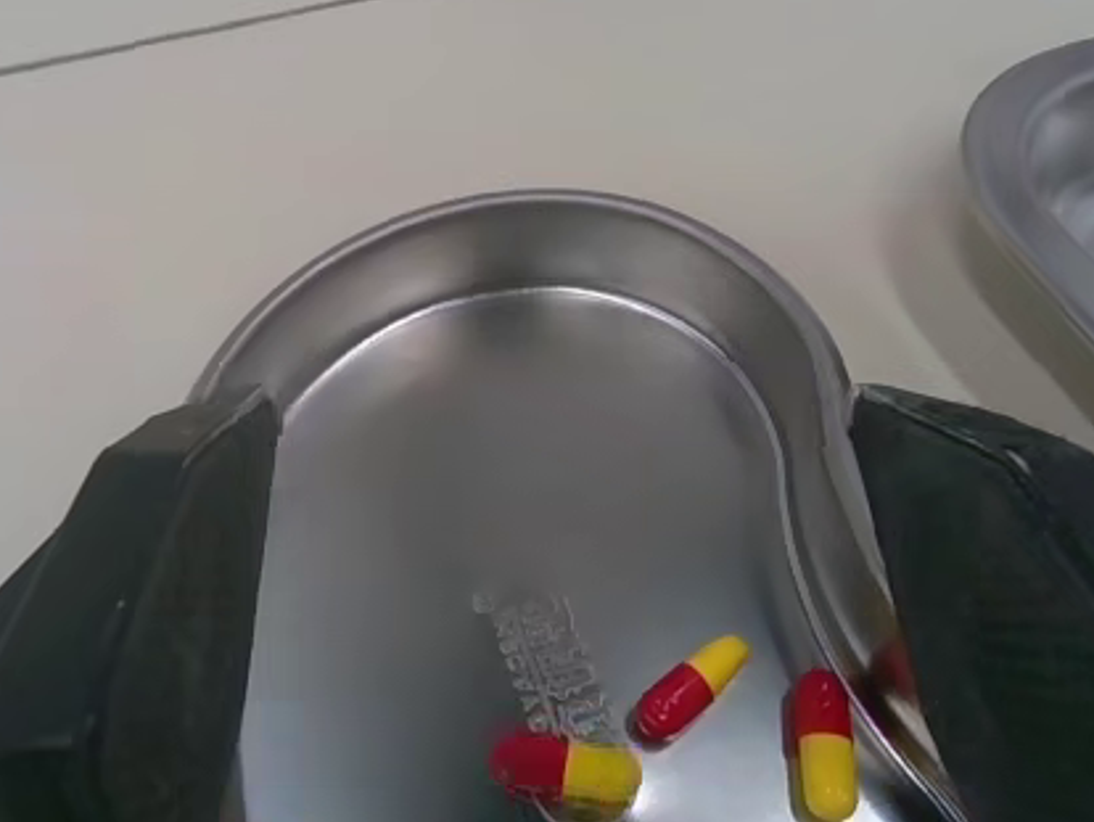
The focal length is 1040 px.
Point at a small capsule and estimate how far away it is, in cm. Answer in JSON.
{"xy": [688, 691], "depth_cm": 15.0}
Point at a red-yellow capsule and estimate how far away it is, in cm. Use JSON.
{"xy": [545, 767], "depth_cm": 14.7}
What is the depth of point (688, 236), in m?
0.197
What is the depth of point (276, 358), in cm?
19.3
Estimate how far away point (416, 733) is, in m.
0.153
